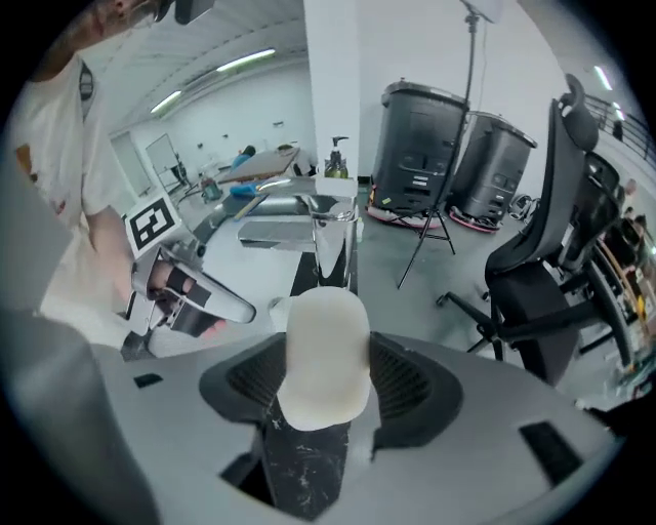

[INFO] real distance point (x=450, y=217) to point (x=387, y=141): 39.4 inches
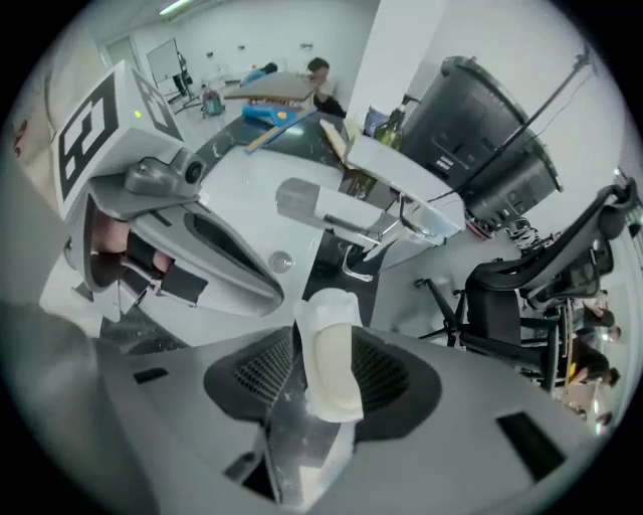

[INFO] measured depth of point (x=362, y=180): 12.5 inches
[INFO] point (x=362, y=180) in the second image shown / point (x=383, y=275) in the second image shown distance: 26.1 inches
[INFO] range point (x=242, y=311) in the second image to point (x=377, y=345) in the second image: 3.4 inches
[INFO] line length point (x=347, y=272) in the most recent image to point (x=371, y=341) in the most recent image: 6.0 inches
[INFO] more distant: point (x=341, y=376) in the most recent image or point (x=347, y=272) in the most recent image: point (x=347, y=272) in the most recent image
